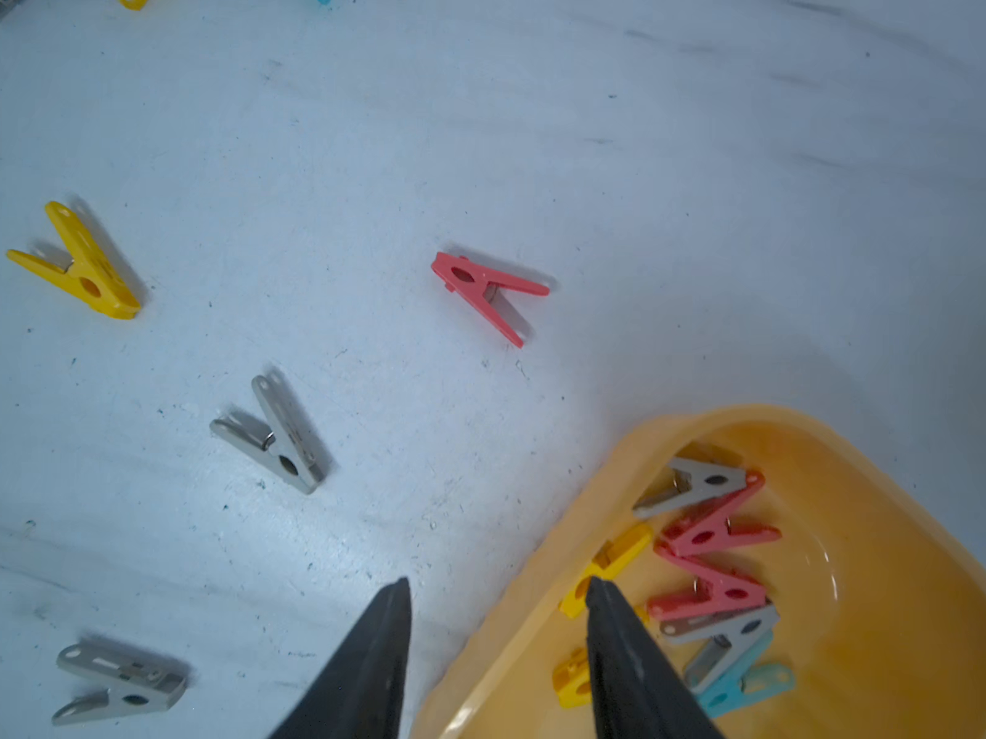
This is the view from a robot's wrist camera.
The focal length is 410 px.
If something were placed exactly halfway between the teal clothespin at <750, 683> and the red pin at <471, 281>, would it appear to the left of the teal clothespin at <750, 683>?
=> Yes.
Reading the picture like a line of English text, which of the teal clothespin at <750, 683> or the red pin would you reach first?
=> The red pin.
